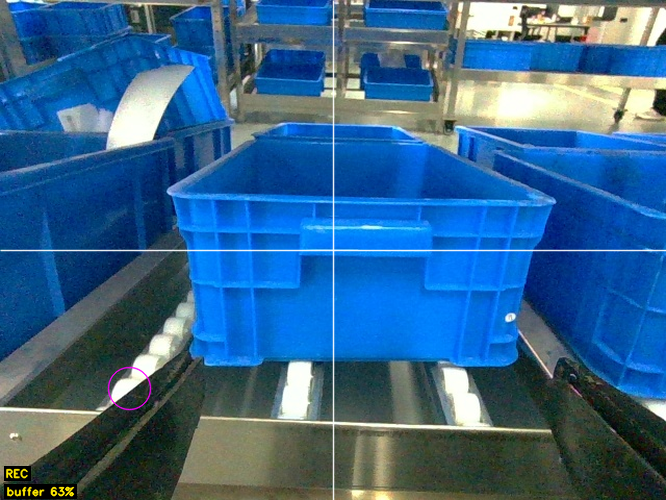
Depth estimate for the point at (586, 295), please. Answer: About 0.410 metres.
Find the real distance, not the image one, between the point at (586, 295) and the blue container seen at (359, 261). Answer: About 0.235 metres.
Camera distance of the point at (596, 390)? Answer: About 0.087 metres.
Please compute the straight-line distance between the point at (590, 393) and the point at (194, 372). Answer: About 0.086 metres.
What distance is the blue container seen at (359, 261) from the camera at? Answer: About 0.356 metres.
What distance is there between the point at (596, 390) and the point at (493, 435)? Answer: About 0.257 metres.
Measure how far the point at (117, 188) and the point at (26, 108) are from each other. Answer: About 0.388 metres.
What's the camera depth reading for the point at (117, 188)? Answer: About 0.547 metres.
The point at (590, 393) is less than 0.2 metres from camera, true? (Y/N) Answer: Y.
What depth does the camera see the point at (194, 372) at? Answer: About 0.095 metres.
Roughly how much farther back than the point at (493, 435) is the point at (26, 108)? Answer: About 0.440 metres.
